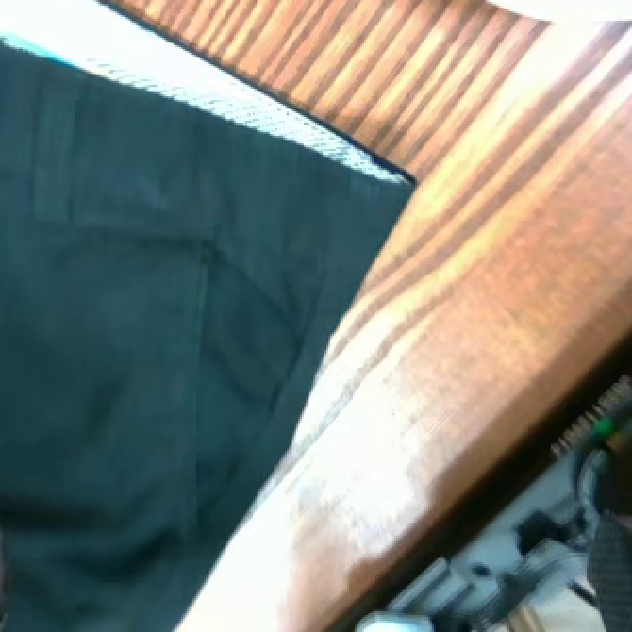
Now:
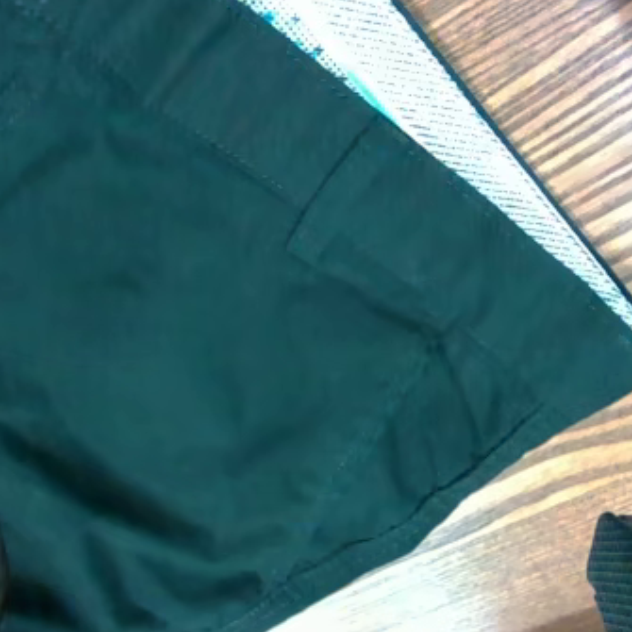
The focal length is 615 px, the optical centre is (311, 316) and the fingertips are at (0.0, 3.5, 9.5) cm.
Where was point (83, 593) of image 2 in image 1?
[22, 612]
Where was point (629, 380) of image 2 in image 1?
[382, 220]
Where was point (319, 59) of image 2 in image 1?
out of view
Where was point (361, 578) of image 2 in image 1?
[264, 493]
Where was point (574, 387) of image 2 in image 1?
[342, 245]
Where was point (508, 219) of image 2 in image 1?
[213, 115]
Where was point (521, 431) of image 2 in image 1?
[321, 302]
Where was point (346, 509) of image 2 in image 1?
[210, 434]
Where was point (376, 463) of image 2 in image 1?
[211, 381]
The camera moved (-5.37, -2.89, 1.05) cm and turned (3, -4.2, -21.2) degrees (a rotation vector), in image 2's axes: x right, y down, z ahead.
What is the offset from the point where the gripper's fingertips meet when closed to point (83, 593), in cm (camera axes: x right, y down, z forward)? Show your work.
In image 1: (22, 612)
Lens distortion: small
Corrected for the turn = (22, 612) rotated by (-3, 4.2, 21.2) degrees = (-22, 524)
Shift in x = -22 - 83 = -105 px
Pixels from centre = -22 - 311 = -333 px
Depth = (focal length * move right - pixels from centre * move ahead) / shift = (615 * (-5.37) - (-333) * 1.05) / (-105) = (-3302.55 - (-349.65)) / (-105) = -2952.9 / (-105) = 28.1 cm
Right of the camera: about -10.5 cm
Down from the camera: about 12.8 cm
From the fingertips = (right, down, depth) - fingertips = (-10.5, 12.8, 28.1) - (0.0, 3.5, 9.5) = (-10.5, 9.3, 18.6) cm
Between the fingers? no
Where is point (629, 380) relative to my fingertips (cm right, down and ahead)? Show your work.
In image 1: (382, 220)
Lens distortion: small
Corrected for the turn = (382, 220) rotated by (-3, 4.2, 21.2) degrees = (451, 292)
Shift in x = 451 - 629 = -178 px
Pixels from centre = 451 - 311 = 140 px
Depth = (focal length * move right - pixels from centre * move ahead) / shift = (615 * (-5.37) - 140 * 1.05) / (-178) = (-3302.55 - 147) / (-178) = -3449.55 / (-178) = 19.4 cm
Right of the camera = (x - centre x) * depth / focal length = (629 - 311) * 19.4 / 615 = 10.0 cm
Down from the camera = (y - centre y) * depth / focal length = (380 - 316) * 19.4 / 615 = 2.0 cm
From the fingertips = (right, down, depth) - fingertips = (10.0, 2.0, 19.4) - (0.0, 3.5, 9.5) = (10.0, -1.5, 9.9) cm
Between the fingers? no
